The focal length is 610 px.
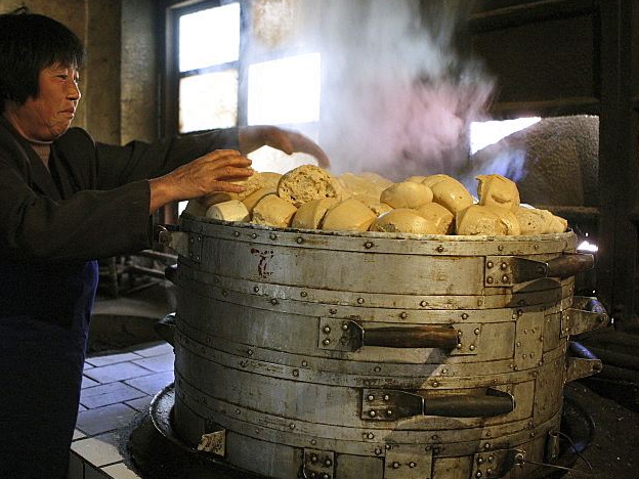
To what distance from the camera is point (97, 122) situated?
6.25m

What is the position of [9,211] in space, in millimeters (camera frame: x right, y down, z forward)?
(-970, -88, 1852)

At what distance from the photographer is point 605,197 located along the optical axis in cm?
322

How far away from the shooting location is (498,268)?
1876 millimetres

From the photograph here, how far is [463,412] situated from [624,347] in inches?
69.4

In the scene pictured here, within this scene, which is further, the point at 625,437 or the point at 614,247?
the point at 614,247

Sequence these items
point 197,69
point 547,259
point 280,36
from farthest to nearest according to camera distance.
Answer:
point 197,69, point 280,36, point 547,259

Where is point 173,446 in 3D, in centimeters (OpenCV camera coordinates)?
(-55, 78, 229)

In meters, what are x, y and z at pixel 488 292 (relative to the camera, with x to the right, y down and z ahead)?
(0.51, 0.16, 1.88)

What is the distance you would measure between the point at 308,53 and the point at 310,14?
0.29 meters

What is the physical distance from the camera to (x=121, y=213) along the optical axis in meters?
1.92

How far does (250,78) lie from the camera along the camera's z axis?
5455mm

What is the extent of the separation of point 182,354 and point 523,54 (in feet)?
8.36

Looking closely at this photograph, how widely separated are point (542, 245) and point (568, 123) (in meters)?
1.73

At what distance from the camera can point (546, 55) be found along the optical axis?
135 inches

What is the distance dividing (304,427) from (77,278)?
1.12 m

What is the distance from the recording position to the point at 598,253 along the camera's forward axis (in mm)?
3275

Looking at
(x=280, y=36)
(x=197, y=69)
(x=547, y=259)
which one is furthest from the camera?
(x=197, y=69)

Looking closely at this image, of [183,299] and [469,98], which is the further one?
[469,98]

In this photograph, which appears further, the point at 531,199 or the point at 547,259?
the point at 531,199

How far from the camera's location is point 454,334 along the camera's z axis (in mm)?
1772

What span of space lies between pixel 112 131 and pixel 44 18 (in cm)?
403

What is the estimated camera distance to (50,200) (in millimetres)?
1910
